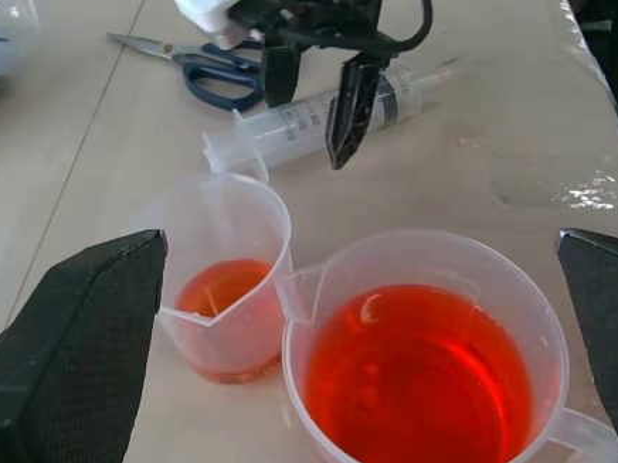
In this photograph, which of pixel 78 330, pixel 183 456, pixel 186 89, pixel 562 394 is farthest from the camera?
pixel 186 89

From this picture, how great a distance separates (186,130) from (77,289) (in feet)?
1.139

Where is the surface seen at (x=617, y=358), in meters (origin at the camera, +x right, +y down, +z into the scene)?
(0.046, 0.019, 0.082)

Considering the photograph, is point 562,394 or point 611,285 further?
point 562,394

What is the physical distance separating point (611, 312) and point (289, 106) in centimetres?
31.1

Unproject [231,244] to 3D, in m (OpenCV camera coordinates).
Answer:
(-0.041, 0.007, 0.301)

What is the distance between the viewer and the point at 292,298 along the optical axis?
216 mm

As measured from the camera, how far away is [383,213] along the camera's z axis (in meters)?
0.340

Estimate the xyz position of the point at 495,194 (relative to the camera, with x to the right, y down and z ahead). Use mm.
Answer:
(116, -23, 346)

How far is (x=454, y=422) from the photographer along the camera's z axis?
24.4 centimetres

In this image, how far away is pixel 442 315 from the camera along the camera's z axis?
253 millimetres

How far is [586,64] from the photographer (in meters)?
0.413

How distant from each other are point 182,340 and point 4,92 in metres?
0.305

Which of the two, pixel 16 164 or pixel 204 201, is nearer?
pixel 204 201

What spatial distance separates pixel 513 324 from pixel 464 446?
0.190 ft

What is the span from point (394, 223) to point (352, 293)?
0.103 m

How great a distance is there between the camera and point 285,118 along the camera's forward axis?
372mm

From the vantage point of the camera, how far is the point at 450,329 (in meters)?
0.254

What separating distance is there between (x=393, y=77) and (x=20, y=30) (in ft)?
0.968

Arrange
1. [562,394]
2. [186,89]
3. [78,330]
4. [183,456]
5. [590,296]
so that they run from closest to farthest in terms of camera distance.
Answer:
[78,330] < [590,296] < [562,394] < [183,456] < [186,89]

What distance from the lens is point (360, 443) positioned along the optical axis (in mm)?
239

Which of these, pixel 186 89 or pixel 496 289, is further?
pixel 186 89

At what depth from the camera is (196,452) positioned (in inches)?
10.27
